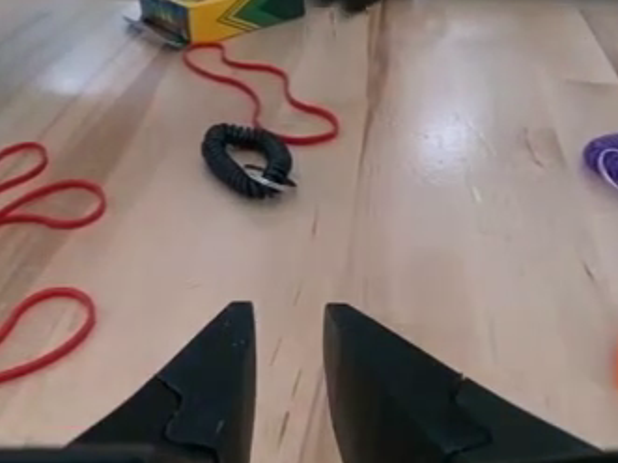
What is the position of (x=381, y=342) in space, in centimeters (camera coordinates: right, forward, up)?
(1.0, 8.8, -1.6)

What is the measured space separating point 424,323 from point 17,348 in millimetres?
135

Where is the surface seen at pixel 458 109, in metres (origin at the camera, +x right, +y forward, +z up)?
(0.078, 0.332, 0.065)

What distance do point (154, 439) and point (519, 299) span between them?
0.182 metres

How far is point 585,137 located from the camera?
1.022 feet

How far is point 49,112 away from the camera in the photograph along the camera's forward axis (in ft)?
1.046

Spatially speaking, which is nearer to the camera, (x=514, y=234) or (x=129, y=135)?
(x=514, y=234)

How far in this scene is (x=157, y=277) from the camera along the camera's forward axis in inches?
8.63

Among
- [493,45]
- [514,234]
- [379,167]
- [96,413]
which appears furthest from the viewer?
[493,45]

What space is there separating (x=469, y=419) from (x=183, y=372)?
3.4cm

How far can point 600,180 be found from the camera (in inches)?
11.07

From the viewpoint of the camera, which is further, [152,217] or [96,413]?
[152,217]

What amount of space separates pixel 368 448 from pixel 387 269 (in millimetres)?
149

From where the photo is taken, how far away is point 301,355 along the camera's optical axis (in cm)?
19.4

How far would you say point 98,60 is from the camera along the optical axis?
14.79 inches

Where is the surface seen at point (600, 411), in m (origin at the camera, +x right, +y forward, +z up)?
(0.083, 0.184, -0.052)

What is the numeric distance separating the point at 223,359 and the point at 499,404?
3.4 centimetres

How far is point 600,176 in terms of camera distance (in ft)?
0.920

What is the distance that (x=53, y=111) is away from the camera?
32.1 centimetres

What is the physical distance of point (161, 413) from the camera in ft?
0.213

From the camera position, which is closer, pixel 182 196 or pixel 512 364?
pixel 512 364

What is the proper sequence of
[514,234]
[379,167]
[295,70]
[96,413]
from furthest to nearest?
[295,70]
[379,167]
[514,234]
[96,413]
